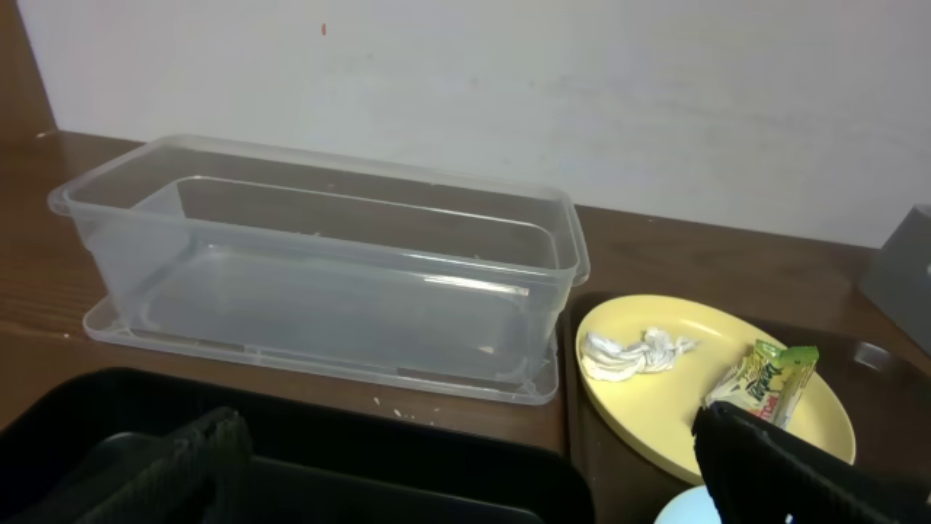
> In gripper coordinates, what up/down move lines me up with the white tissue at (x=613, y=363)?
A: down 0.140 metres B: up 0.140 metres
A: down 0.140 metres
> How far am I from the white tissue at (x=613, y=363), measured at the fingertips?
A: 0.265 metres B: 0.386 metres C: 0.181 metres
A: 0.265 metres
